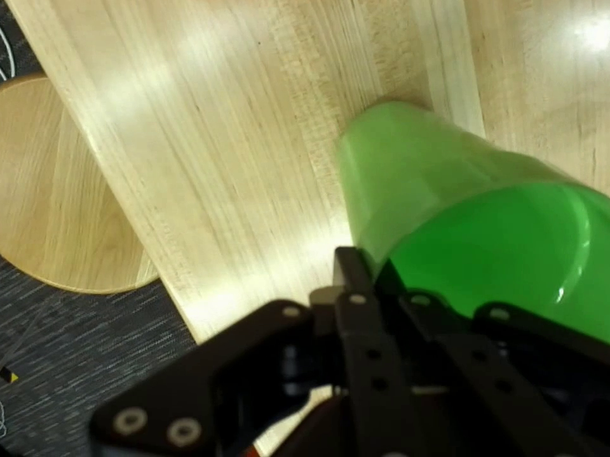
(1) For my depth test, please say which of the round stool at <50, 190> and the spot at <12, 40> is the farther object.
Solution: the spot at <12, 40>
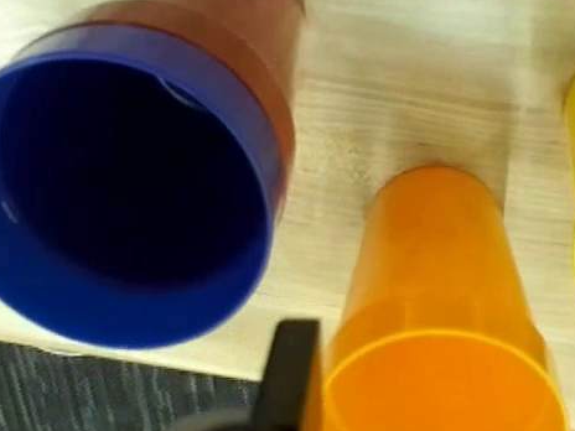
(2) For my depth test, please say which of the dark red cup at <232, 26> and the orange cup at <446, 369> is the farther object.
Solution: the orange cup
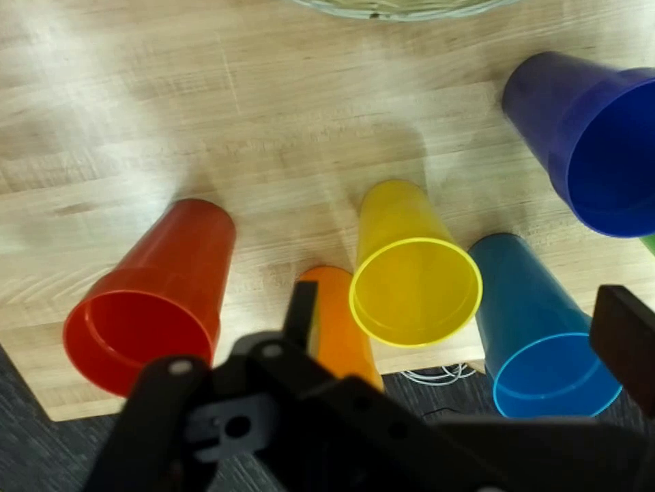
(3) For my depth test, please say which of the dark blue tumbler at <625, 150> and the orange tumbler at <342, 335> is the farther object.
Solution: the orange tumbler
